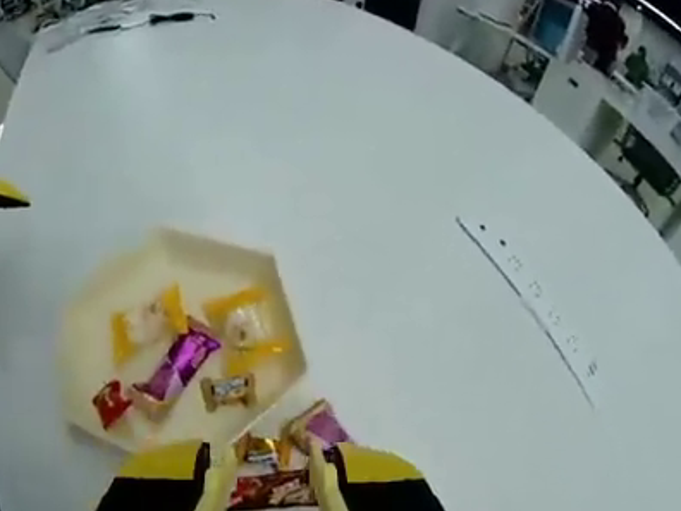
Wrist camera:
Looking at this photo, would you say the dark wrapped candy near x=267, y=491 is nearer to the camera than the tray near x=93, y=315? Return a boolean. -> True
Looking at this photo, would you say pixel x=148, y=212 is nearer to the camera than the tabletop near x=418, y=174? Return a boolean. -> True
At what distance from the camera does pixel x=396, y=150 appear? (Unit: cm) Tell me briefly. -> From the lens, pixel x=396, y=150 is about 53.2 centimeters away.
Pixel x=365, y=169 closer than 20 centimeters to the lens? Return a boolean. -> False
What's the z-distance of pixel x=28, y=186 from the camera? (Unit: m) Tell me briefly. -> Looking through the camera, pixel x=28, y=186 is about 0.366 meters away.
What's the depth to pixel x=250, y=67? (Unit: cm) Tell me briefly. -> The distance between the lens and pixel x=250, y=67 is 65.3 centimeters.
